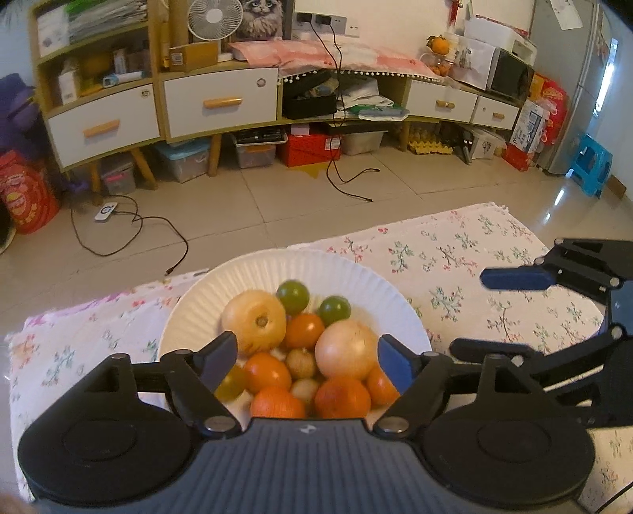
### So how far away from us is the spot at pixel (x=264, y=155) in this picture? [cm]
I'd say 102.3 cm.

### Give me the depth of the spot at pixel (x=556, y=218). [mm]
1148 mm from the camera.

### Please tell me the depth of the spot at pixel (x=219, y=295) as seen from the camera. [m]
Looks like 0.243 m.

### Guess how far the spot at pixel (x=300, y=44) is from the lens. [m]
0.812 m.

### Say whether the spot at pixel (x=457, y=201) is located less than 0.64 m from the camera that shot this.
no

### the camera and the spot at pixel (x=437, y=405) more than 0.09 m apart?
no

